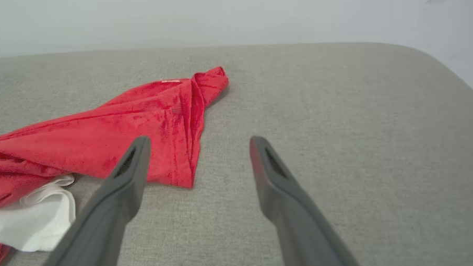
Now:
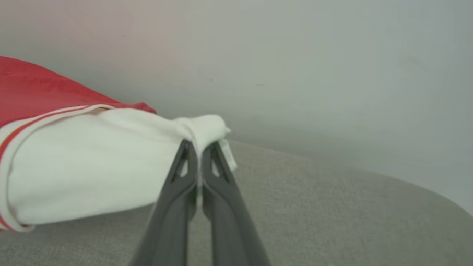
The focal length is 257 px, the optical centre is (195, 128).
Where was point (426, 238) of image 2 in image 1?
[398, 53]
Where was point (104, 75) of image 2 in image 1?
[174, 38]
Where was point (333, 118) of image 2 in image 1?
[333, 27]
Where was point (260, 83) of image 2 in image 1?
[275, 14]
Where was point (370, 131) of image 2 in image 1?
[363, 31]
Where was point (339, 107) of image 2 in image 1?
[333, 17]
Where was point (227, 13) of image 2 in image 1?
out of view
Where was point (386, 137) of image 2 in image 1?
[377, 34]
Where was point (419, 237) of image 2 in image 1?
[393, 54]
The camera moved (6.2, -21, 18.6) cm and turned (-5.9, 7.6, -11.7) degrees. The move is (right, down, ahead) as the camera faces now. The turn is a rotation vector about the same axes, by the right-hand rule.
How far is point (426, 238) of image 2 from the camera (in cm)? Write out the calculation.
In image 1: (398, 53)
Lens distortion: too large to triangulate
Depth ≈ 24.7 cm
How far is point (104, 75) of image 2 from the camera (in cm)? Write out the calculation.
In image 1: (174, 38)
Lens distortion: small
Without the rotation = (174, 38) rotated by (5.9, -7.6, 11.7) degrees = (160, -1)
Shift in y = -1 − 75 = -76 px
Pixels from centre = -1 − 128 = -129 px
Depth = (focal length × move down − pixels from centre × move ahead) / shift = (257 × (-21) − (-129) × 18.6) / (-76) = (-5397 − (-2399.4)) / (-76) = -2997.6 / (-76) = 39.4 cm
